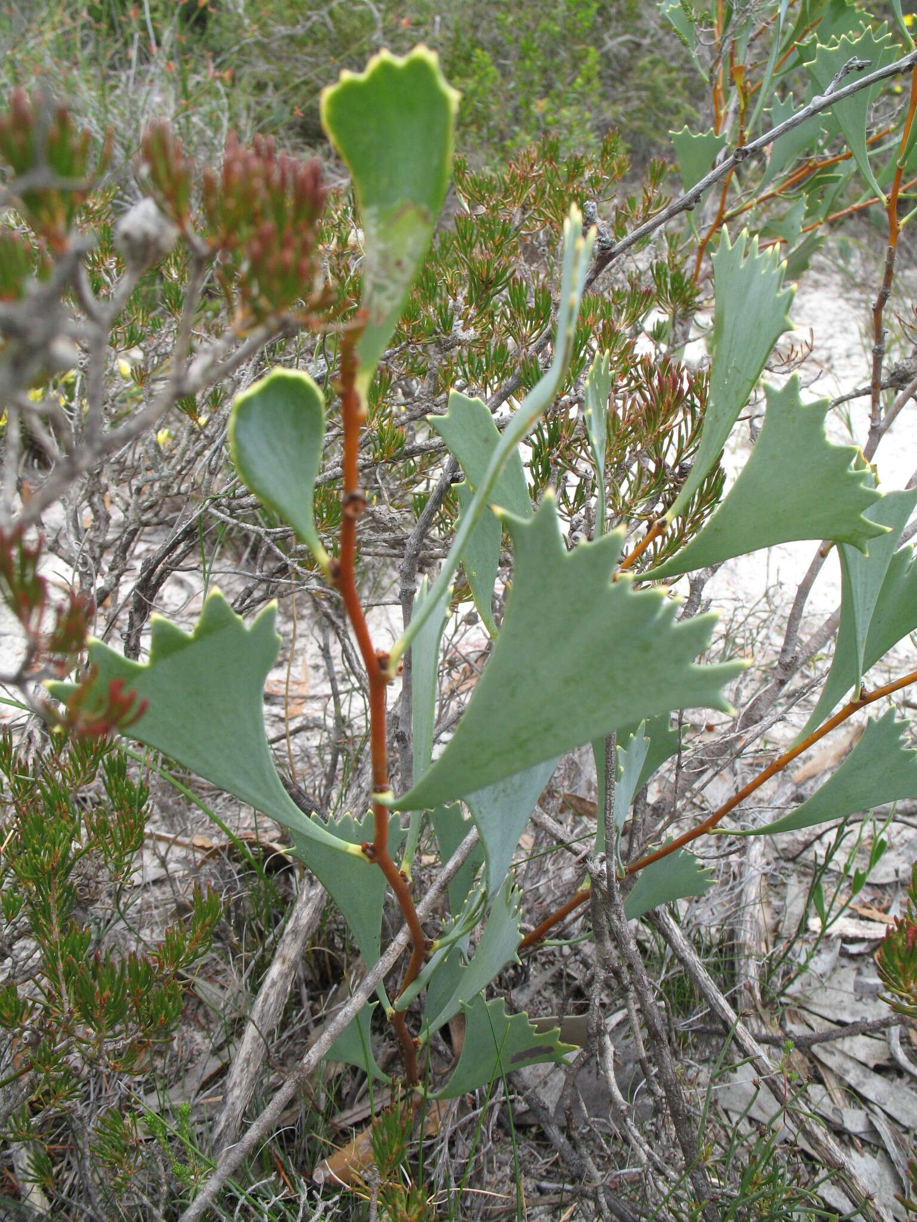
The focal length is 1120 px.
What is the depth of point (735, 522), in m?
0.401
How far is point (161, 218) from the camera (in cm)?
26.1
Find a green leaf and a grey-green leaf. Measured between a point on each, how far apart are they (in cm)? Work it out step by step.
Green leaf: at (526, 407), depth: about 30.1 cm
Grey-green leaf: at (570, 664), depth: about 31.7 cm
Difference in the image plane: about 7.1 cm
Depth difference = 31.7 - 30.1 = 1.6 cm
Distance = sqrt(difference in the image plane^2 + depth difference^2) = sqrt(7.1^2 + 1.6^2) = 7.3 cm
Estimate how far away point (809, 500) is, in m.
0.395
